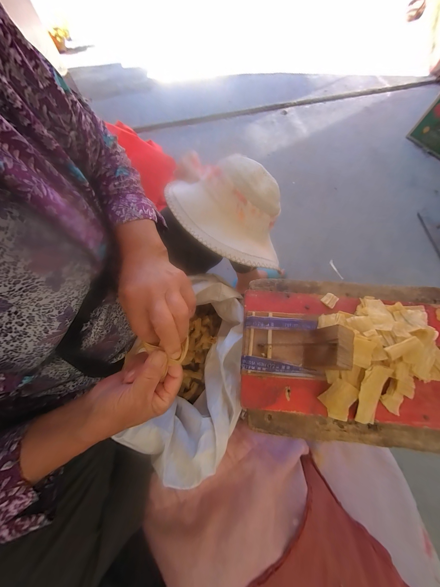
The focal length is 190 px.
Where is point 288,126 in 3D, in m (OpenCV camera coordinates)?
(0.431, -1.050, 1.193)

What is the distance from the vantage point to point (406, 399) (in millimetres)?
249

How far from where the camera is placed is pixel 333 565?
36.9 cm

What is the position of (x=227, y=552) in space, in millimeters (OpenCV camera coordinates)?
(14, 482, 354)

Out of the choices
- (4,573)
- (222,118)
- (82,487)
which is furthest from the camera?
(222,118)

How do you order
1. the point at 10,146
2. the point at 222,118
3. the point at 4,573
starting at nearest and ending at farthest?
the point at 10,146 → the point at 4,573 → the point at 222,118

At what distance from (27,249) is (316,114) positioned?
1.781m

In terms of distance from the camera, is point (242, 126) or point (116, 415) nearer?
point (116, 415)

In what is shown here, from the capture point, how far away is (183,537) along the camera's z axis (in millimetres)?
376

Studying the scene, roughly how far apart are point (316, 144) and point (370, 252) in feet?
2.431

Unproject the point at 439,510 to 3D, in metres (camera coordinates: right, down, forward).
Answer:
(0.595, 0.587, 0.513)

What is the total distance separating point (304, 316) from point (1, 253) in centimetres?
34.1

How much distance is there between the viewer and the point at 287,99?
54.01 inches

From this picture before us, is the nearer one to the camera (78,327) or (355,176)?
(78,327)

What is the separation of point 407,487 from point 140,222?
37.14 inches

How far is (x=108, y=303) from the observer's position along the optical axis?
29.1 centimetres

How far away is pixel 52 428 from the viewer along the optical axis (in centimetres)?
20.7

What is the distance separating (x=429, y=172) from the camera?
989mm

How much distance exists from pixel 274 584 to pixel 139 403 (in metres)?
0.438

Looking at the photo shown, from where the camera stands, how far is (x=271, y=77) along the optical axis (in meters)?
1.394

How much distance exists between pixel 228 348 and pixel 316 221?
2.772 ft

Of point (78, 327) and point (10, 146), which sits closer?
point (10, 146)

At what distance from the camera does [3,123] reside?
0.483 feet
